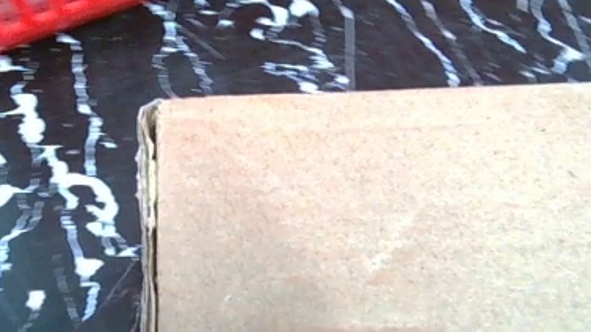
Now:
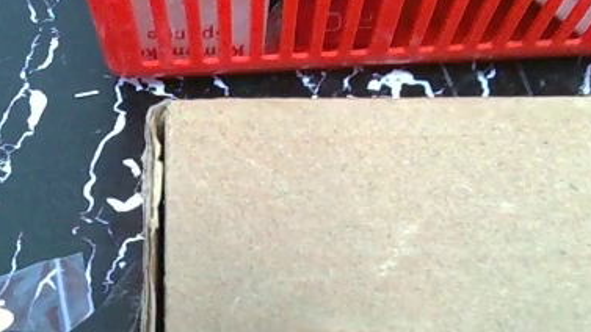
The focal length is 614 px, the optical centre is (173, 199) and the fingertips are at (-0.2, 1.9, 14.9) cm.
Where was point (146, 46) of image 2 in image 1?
out of view
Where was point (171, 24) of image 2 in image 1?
out of view
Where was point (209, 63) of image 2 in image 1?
[44, 20]
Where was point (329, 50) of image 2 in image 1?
out of view
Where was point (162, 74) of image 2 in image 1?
[1, 47]
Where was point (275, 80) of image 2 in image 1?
[125, 19]
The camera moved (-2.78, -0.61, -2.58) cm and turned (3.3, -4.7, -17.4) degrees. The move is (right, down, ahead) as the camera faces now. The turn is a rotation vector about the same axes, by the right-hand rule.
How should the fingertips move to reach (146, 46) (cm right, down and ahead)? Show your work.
Same point in image 1: out of view, so can't triangulate
Depth ≈ 28.4 cm
Right of the camera = (x - centre x) * depth / focal length = (146 - 173) * 28.4 / 614 = -1.2 cm
Down from the camera = (y - centre y) * depth / focal length = (46 - 199) * 28.4 / 614 = -7.1 cm
From the fingertips = (right, down, depth) - fingertips = (-1.2, -7.1, 28.4) - (-0.2, 1.9, 14.9) = (-1.0, -9.0, 13.5) cm
Between the fingers? no
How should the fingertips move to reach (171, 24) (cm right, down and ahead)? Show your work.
Same point in image 1: out of view, so can't triangulate
Depth ≈ 27.6 cm
Right of the camera = (x - centre x) * depth / focal length = (171 - 173) * 27.6 / 614 = -0.1 cm
Down from the camera = (y - centre y) * depth / focal length = (24 - 199) * 27.6 / 614 = -7.9 cm
From the fingertips = (right, down, depth) - fingertips = (-0.1, -7.9, 27.6) - (-0.2, 1.9, 14.9) = (0.1, -9.8, 12.7) cm
Between the fingers? no
